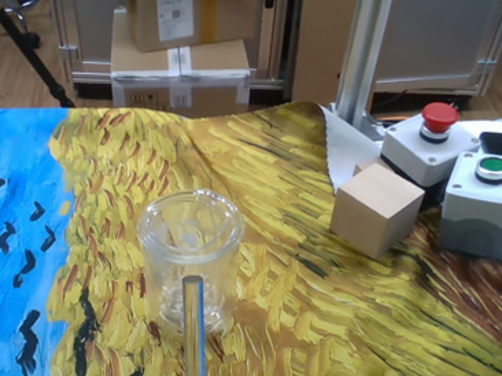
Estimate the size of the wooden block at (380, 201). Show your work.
Real size ≈ 7.9 cm
Edges: (353, 244), (397, 175)
Size in pixels = √((397 - 353)² + (244 - 175)²) = 82 px
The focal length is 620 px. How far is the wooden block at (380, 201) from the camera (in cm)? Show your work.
Distance = focal length × real size / size in pixels = 620 × 7.9 / 82 = 59.7 cm
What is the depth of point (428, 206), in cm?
65.7
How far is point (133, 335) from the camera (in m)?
0.54
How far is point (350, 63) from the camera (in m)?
0.69
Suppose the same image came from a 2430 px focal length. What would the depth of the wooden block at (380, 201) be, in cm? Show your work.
Distance = focal length × real size / size in pixels = 2430 × 7.9 / 82 = 234.1 cm
